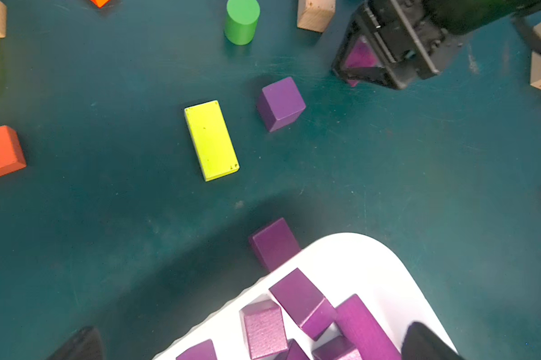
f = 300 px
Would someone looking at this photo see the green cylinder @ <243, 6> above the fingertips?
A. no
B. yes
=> B. yes
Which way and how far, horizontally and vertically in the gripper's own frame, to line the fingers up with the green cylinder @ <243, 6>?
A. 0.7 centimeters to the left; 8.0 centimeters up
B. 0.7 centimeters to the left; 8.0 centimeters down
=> A. 0.7 centimeters to the left; 8.0 centimeters up
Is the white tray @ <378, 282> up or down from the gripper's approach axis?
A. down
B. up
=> A. down
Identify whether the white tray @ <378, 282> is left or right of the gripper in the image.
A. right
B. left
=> A. right
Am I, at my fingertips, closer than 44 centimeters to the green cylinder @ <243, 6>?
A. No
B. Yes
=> B. Yes
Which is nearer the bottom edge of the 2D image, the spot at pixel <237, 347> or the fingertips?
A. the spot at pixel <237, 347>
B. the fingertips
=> A. the spot at pixel <237, 347>
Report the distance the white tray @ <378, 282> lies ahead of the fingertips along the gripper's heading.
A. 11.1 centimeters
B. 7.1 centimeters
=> A. 11.1 centimeters
